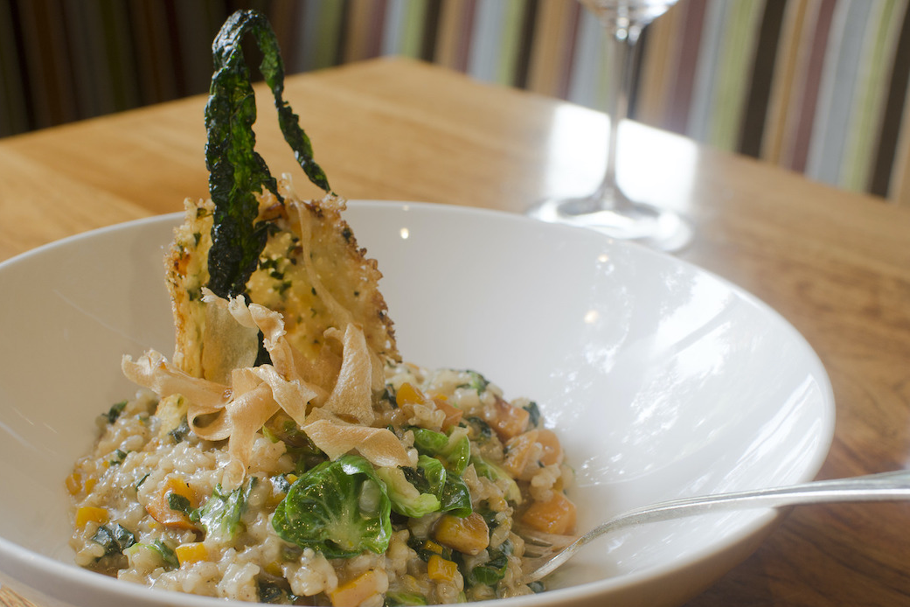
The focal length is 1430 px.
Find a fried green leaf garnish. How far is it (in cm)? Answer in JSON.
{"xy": [242, 155], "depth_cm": 40.5}
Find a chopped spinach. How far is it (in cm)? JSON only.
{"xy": [223, 512], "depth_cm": 37.3}
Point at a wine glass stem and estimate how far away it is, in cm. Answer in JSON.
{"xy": [618, 99], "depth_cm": 64.9}
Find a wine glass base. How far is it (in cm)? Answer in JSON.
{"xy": [620, 219], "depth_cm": 63.5}
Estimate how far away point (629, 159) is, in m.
0.723
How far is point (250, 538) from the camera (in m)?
0.371
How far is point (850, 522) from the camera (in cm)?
42.9
